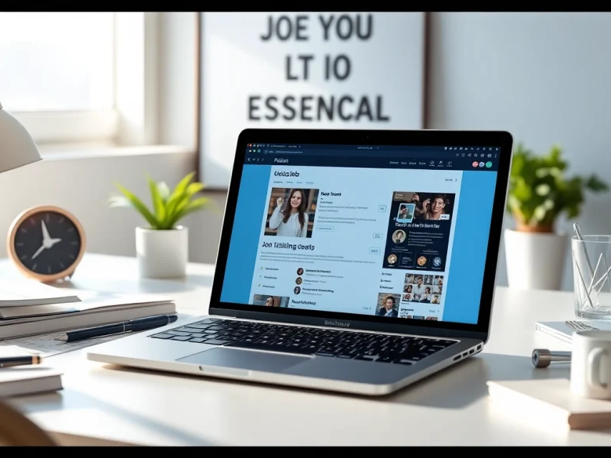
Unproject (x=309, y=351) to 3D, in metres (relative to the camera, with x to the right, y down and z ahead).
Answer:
(0.00, 0.15, 1.10)

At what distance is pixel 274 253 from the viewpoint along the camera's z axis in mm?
1299

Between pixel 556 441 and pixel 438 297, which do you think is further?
pixel 438 297

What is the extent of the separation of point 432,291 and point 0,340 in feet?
1.90

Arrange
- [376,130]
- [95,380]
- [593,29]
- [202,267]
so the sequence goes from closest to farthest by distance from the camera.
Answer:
[95,380], [376,130], [202,267], [593,29]

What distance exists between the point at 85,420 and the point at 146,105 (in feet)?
9.29

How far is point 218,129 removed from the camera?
12.2ft

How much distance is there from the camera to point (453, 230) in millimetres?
1209

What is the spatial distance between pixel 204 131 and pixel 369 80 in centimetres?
69

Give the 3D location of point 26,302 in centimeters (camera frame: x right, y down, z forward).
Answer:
(-39, 10, 128)

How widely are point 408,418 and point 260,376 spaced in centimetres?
19

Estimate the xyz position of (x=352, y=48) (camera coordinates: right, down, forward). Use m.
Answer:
(0.18, -0.71, 3.64)

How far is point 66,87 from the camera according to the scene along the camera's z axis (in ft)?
11.0

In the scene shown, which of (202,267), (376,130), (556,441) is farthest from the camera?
(202,267)

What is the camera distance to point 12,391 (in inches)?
37.8

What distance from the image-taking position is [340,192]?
1291mm

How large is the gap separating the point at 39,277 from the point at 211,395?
2.86 ft

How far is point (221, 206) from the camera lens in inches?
150

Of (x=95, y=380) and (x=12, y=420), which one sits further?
(x=95, y=380)

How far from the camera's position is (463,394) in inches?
39.7

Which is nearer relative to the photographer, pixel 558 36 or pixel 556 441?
pixel 556 441

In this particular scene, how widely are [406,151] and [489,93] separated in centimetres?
243

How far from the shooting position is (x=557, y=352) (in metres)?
1.13
